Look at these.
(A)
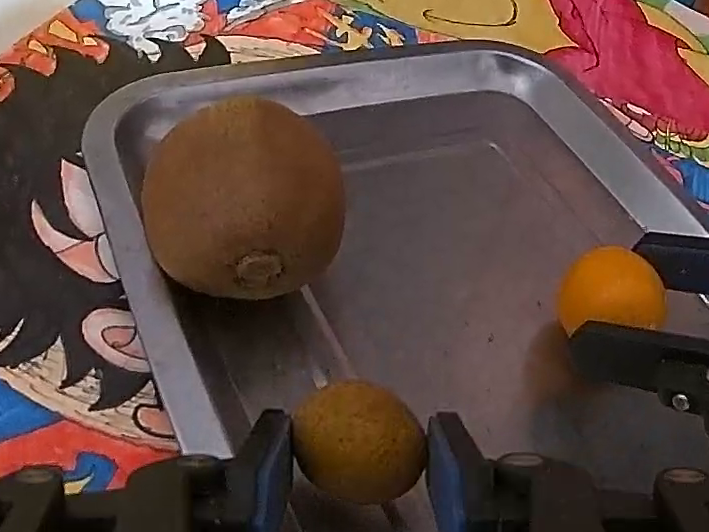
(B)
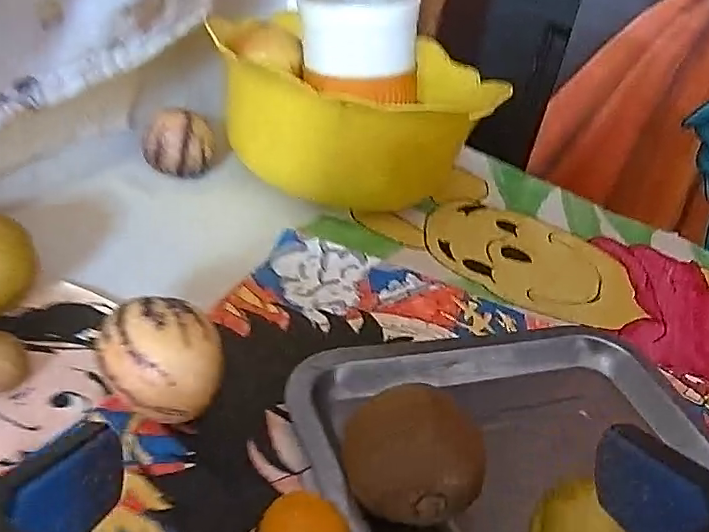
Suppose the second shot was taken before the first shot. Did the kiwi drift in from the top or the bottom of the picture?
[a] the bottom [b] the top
a
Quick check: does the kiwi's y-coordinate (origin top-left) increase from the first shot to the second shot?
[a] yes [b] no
a
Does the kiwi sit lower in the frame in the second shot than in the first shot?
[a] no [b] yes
b
